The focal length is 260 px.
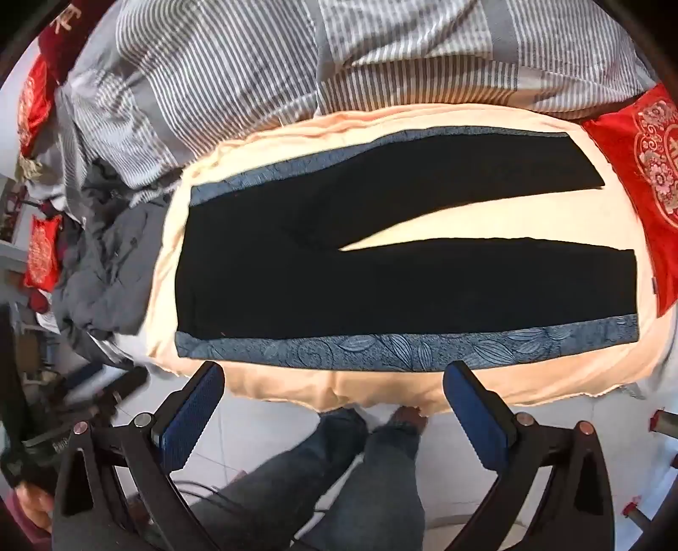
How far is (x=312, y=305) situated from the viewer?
1.439 feet

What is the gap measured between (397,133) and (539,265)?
1.304 feet

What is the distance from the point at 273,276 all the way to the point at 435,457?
0.918 m

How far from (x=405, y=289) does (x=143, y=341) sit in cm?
66.3

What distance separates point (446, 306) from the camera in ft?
1.230

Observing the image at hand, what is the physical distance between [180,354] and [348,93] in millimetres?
723

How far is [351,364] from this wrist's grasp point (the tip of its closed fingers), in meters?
0.284

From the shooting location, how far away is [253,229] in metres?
0.523

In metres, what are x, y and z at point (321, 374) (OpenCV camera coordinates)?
(-0.017, 0.142, 0.423)

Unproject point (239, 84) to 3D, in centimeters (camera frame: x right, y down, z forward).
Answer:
(-23.2, -51.9, 47.6)

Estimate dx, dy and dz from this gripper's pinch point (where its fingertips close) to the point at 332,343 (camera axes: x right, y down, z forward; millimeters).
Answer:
(-1, 48, 279)

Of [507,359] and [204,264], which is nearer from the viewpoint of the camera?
[507,359]

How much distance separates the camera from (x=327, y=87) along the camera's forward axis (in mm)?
487

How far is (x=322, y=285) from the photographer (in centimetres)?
44.5

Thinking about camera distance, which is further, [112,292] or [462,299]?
[112,292]

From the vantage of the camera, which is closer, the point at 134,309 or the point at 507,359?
the point at 507,359

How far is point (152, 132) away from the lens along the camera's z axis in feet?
1.834

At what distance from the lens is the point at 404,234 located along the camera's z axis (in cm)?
43.7

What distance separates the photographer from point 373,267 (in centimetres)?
43.0

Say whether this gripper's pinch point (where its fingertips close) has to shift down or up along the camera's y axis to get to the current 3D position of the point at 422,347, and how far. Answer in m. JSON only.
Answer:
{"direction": "down", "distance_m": 0.050}

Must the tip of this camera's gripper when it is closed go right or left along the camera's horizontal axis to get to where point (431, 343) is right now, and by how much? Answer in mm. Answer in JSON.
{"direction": "right", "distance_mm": 149}

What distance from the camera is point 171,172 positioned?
0.692 metres

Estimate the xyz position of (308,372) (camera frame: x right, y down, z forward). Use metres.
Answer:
(-0.040, 0.140, 0.429)

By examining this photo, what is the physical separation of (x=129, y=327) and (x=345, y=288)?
61.0 centimetres

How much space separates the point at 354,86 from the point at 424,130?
202 millimetres

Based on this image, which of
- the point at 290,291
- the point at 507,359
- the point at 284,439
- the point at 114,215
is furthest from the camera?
the point at 284,439

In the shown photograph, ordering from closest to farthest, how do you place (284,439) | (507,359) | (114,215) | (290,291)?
(507,359) < (290,291) < (114,215) < (284,439)
